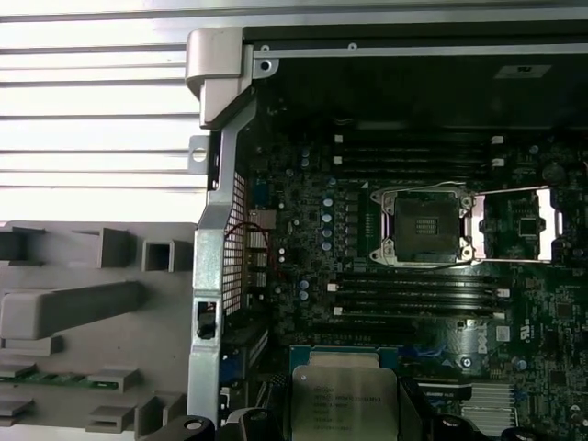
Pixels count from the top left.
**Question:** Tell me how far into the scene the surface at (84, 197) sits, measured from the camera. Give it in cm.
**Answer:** It's about 38.7 centimetres away.

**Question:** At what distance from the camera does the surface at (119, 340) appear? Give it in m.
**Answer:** Looks like 0.363 metres.

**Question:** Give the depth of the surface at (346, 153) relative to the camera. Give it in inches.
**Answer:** It's roughly 13.2 inches from the lens.

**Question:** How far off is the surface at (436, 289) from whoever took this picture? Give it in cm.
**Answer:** Depth: 32.6 centimetres.

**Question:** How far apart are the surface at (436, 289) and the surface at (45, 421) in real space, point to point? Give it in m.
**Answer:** Approximately 0.404 metres.

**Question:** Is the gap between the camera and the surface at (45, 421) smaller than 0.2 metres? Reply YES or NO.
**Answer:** NO

